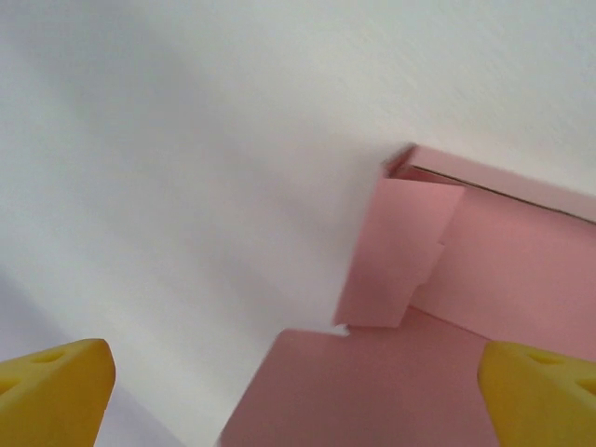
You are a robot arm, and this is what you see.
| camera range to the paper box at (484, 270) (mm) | 202 |
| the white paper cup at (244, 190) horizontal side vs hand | no white paper cup in this image |
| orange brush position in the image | orange brush not found |
